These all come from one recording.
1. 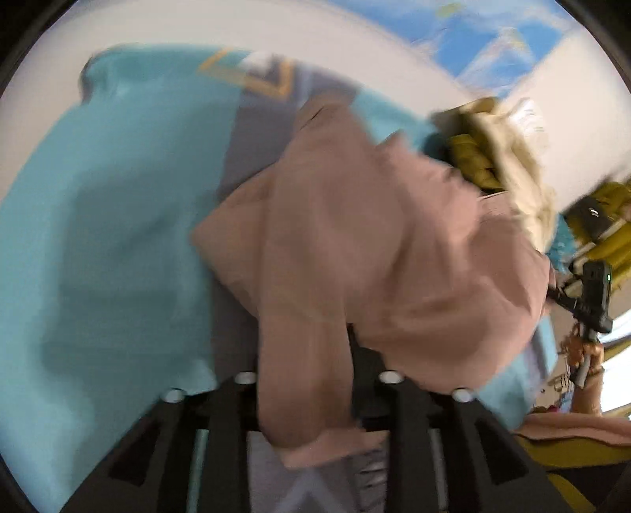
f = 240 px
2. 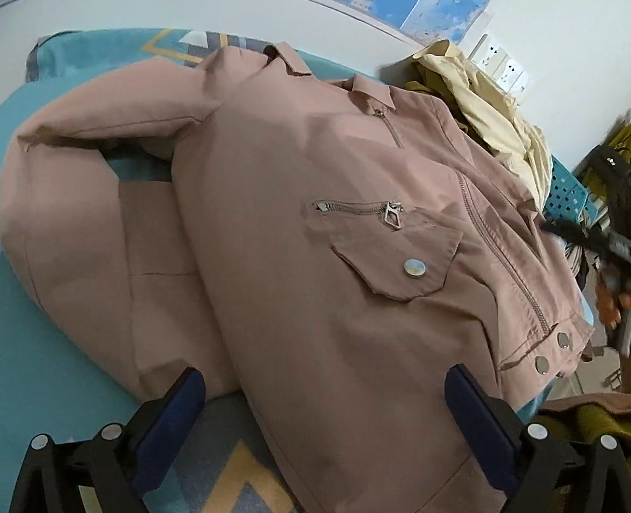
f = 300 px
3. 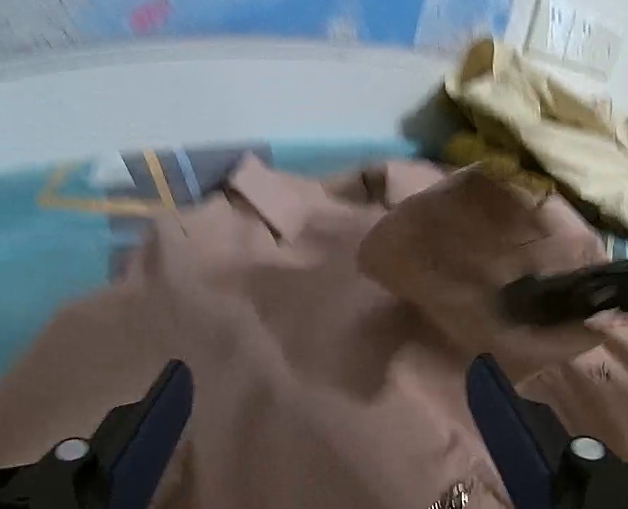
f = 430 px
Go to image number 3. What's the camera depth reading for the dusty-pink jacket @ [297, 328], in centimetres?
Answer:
26.7 centimeters
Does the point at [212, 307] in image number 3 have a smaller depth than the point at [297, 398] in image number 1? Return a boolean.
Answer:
false
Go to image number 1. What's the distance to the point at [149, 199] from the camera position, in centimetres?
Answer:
13.1 centimeters
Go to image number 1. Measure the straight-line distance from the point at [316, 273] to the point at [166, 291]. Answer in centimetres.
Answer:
8.5 centimeters
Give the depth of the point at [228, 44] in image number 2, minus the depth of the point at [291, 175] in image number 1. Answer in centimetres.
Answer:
22.9 centimeters
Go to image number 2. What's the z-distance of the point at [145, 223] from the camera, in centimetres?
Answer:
14.5 centimeters
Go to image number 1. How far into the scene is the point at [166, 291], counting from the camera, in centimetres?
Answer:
11.6 centimeters
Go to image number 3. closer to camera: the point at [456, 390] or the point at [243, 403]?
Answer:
the point at [243, 403]
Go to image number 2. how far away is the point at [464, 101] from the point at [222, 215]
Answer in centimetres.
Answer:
47.2 centimeters
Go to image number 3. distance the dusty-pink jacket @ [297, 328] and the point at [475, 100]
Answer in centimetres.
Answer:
30.5 centimeters
